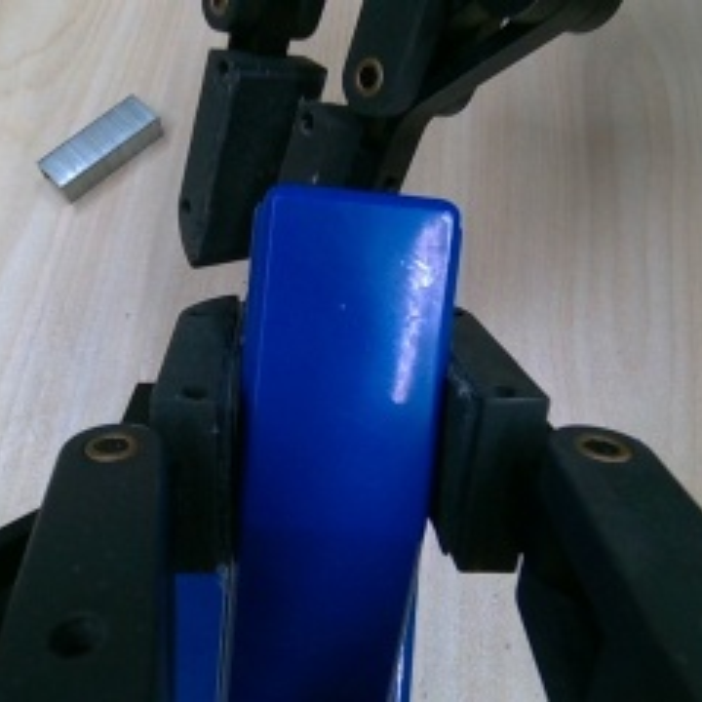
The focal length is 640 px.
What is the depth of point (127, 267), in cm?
17.6
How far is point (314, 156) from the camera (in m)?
0.097
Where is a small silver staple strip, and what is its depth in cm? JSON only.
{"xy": [124, 130], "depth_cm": 18.3}
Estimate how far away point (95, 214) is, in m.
0.182
